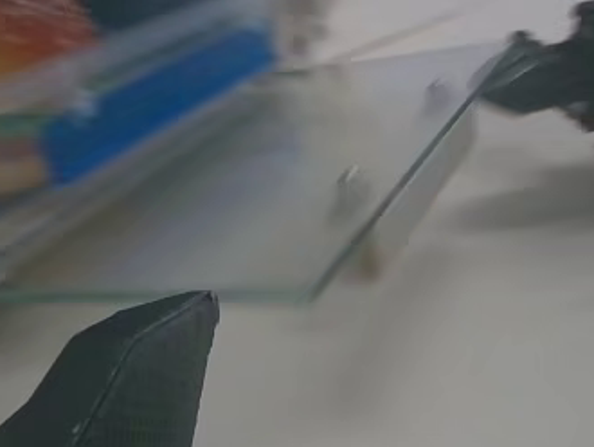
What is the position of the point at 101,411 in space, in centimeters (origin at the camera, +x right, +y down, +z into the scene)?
(-1.8, 1.8, 6.8)

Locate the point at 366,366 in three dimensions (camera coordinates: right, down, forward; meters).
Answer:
(0.025, 0.052, 0.253)

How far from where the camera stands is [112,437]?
0.070 meters

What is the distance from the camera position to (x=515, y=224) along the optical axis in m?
0.342

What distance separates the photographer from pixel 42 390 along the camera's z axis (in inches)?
2.83

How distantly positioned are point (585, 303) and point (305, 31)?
0.254 metres

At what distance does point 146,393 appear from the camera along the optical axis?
77 mm

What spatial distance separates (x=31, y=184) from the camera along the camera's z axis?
0.252 metres

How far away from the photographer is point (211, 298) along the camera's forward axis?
0.330 ft

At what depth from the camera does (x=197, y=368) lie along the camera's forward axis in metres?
0.095

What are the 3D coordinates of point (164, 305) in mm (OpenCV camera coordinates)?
(-16, 10, 90)

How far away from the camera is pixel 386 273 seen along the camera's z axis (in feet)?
0.993

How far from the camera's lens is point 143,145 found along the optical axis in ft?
0.955
